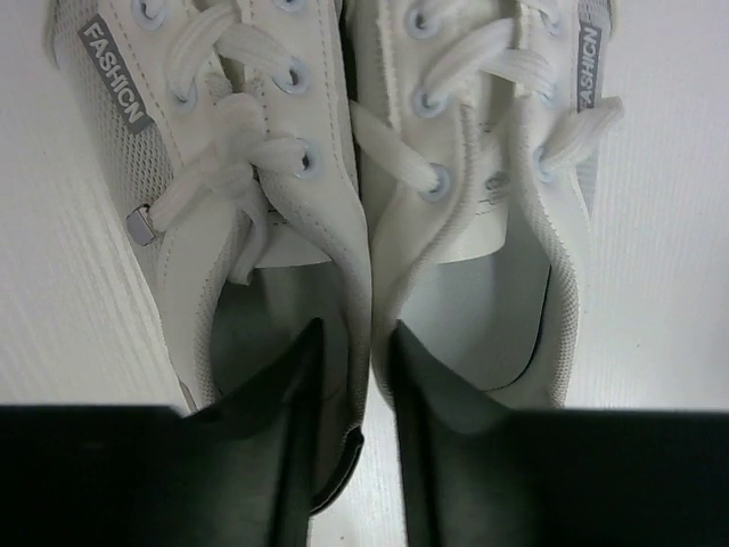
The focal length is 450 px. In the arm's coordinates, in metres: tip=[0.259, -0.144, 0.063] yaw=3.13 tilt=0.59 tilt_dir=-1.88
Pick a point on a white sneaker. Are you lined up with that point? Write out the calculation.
White sneaker: at (482, 108)
Spot straight below the gripper: (355, 330)
Offset right in the image: about 0.034 m
Offset up in the image: about 0.069 m
Image right, in the arm's axes = (cos(yaw), sin(yaw)) = (cos(3.13), sin(3.13)) = (-1.000, 0.012)
Image up, in the arm's axes = (-sin(yaw), cos(yaw)) = (-0.012, -1.000)
Move = offset right * image right + offset up * image up = 0.034 * (-1.000, 0.012) + 0.069 * (-0.012, -1.000) = (-0.035, -0.069) m
New position = tip + move = (0.259, -0.144) + (-0.035, -0.069) = (0.224, -0.213) m
Distance to move = sqrt((-0.035)^2 + (-0.069)^2) = 0.077 m
Lined up (within 0.02 m)? 0.077 >= 0.02, so no
